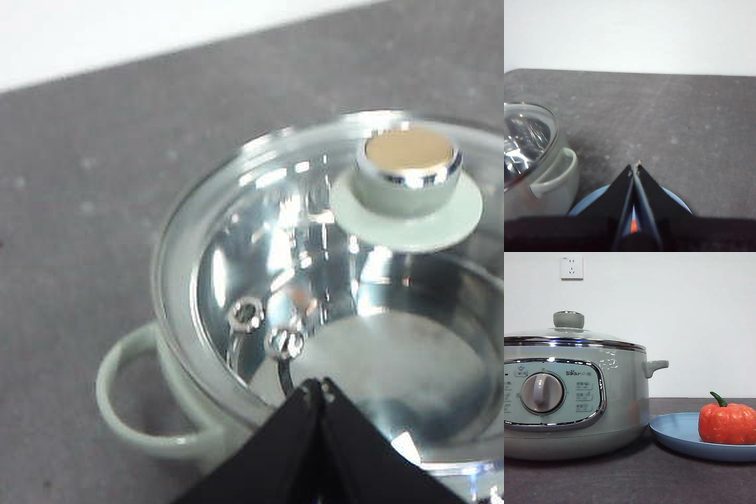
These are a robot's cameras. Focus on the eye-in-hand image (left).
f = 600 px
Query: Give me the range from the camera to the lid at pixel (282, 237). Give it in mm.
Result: 336
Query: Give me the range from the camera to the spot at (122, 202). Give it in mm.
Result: 569
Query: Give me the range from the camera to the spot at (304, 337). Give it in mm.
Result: 310
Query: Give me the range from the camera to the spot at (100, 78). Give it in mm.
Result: 744
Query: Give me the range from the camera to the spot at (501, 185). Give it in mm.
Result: 310
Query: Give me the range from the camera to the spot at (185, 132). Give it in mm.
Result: 642
